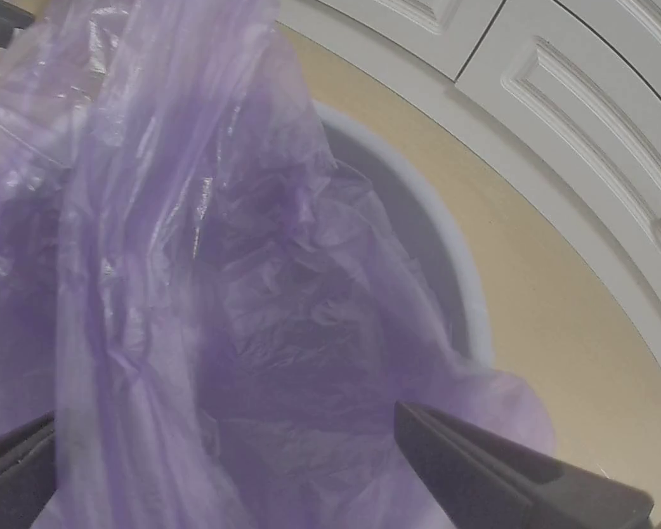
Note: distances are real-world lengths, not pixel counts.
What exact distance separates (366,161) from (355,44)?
46.8 centimetres

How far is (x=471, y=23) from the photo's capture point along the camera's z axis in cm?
37.3

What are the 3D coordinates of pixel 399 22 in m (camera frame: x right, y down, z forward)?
(0.121, -0.346, 0.423)

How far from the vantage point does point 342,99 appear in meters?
0.50

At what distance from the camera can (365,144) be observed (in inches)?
5.86

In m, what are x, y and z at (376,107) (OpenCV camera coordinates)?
(0.083, -0.249, 0.510)

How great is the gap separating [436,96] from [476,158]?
11.9 centimetres

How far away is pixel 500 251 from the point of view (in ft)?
1.55

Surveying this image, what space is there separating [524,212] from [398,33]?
336 millimetres

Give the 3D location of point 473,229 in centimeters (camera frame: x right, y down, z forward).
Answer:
(20.5, -4.7, 47.0)

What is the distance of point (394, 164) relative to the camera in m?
0.15

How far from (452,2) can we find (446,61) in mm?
86

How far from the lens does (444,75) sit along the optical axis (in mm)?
457

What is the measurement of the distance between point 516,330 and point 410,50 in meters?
0.42

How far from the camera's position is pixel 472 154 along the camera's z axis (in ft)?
1.74

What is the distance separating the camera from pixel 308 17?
19.60 inches

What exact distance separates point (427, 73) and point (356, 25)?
137mm

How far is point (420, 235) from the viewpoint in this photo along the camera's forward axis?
0.15m
